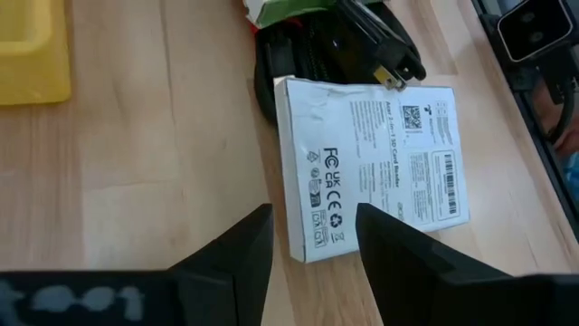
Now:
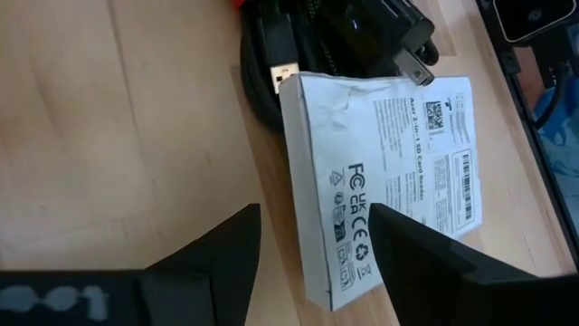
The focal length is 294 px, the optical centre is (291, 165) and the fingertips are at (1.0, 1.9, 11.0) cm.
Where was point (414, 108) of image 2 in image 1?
[390, 109]
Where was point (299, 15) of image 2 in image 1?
[299, 40]
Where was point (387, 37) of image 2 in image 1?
[364, 53]
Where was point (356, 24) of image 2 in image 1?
[336, 43]
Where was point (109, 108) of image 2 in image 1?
[157, 105]
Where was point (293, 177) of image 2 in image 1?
[281, 156]
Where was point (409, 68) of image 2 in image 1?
[383, 77]
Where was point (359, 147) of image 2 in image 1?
[334, 135]
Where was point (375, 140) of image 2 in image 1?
[350, 132]
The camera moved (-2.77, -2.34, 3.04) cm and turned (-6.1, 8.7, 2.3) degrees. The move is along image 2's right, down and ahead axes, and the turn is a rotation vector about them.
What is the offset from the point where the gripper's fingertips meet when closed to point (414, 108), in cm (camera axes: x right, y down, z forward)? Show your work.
Same point in image 1: (390, 109)
Lens distortion: small
Without the rotation = (390, 109) rotated by (6.1, -8.7, -2.3) degrees = (341, 75)
Disparity in x = 341 - 414 = -73 px
Pixels from centre = 341 - 291 = 50 px
Depth = (focal length · move right - pixels from centre · move ahead) / disparity = (294 · (-2.77) - 50 · 3.04) / (-73) = (-814.38 - 152) / (-73) = -966.38 / (-73) = 13.2 cm
Right of the camera = (x - centre x) · depth / focal length = (414 - 291) · 13.2 / 294 = 5.5 cm
Down from the camera = (y - centre y) · depth / focal length = (108 - 165) · 13.2 / 294 = -2.6 cm
From the fingertips = (right, down, depth) - fingertips = (5.5, -2.6, 13.2) - (1.0, 1.9, 11.0) = (4.5, -4.5, 2.2) cm
Between the fingers? no
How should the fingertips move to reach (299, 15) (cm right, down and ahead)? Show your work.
Same point in image 1: (299, 40)
Lens distortion: small
Without the rotation = (299, 40) rotated by (6.1, -8.7, -2.3) degrees = (247, 0)
Disparity in x = 247 - 299 = -52 px
Pixels from centre = 247 - 291 = -44 px
Depth = (focal length · move right - pixels from centre · move ahead) / disparity = (294 · (-2.77) - (-44) · 3.04) / (-52) = (-814.38 - (-133.76)) / (-52) = -680.62 / (-52) = 13.1 cm
Right of the camera = (x - centre x) · depth / focal length = (299 - 291) · 13.1 / 294 = 0.4 cm
Down from the camera = (y - centre y) · depth / focal length = (15 - 165) · 13.1 / 294 = -6.7 cm
From the fingertips = (right, down, depth) - fingertips = (0.4, -6.7, 13.1) - (1.0, 1.9, 11.0) = (-0.6, -8.6, 2.1) cm
Between the fingers? no
